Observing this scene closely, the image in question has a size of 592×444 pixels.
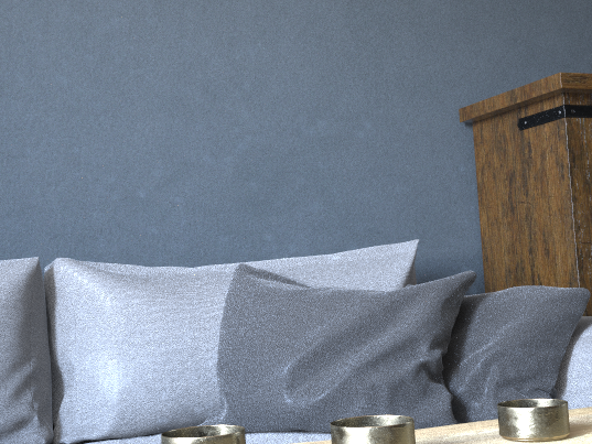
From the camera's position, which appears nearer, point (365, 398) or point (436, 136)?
point (365, 398)

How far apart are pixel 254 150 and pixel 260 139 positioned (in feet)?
0.11

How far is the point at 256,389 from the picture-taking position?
1.83m

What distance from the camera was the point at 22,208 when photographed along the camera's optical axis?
2267 mm

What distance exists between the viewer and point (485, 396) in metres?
1.84

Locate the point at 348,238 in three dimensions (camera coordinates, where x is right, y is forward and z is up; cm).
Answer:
(14, 258, -4)

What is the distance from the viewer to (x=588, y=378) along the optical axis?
1849 mm

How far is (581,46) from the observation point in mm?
2935

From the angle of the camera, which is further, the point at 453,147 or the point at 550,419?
the point at 453,147

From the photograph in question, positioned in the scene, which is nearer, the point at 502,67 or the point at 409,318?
the point at 409,318

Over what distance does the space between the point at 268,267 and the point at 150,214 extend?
37 cm

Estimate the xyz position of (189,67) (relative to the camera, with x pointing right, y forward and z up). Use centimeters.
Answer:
(-27, 245, 39)

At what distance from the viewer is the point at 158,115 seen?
94.8 inches

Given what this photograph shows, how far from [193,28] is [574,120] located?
3.19ft

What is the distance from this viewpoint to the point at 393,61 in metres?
2.68

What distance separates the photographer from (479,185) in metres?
2.71

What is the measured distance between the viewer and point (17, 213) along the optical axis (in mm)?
2260

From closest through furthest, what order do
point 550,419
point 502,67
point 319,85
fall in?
point 550,419 < point 319,85 < point 502,67

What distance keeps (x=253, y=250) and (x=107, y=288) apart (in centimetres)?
57

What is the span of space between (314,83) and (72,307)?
94 centimetres

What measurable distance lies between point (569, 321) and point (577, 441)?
1.08m

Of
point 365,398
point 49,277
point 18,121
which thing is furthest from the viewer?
point 18,121

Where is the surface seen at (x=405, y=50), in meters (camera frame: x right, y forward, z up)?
(0.30, 2.70, 0.48)
